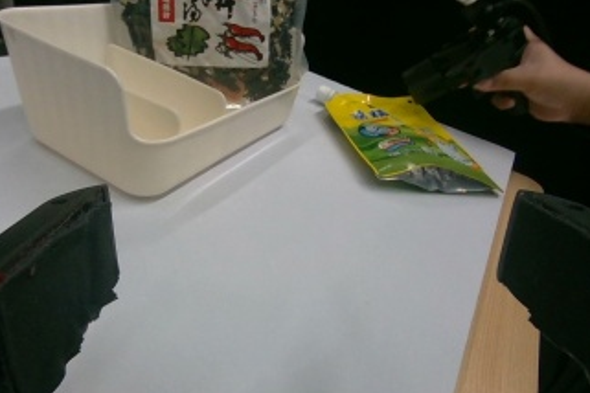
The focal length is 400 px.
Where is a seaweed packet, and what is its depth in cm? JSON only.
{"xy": [212, 19], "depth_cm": 33.0}
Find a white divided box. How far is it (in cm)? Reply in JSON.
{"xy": [116, 134], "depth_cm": 24.2}
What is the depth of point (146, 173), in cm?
25.8
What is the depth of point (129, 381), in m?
0.174
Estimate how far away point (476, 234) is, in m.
0.329
